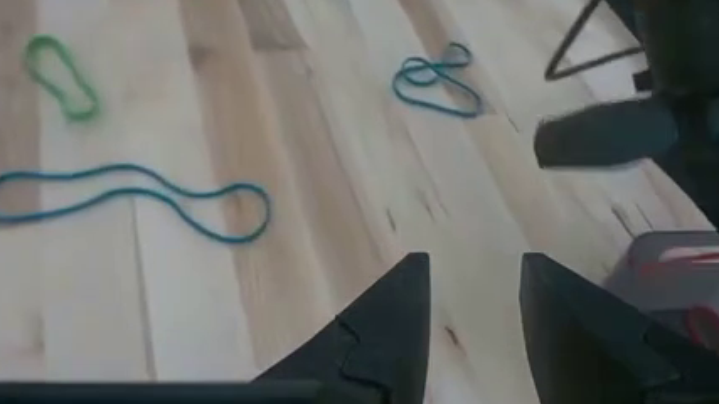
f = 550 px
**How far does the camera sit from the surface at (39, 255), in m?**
That's 0.292 m.

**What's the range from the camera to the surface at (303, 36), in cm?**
Around 41.6 cm.

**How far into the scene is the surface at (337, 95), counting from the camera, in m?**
The camera is 0.387 m from the surface at (337, 95).

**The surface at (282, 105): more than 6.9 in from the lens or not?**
yes

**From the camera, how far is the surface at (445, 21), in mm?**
I'd estimate 457 mm.

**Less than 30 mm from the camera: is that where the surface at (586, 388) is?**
no

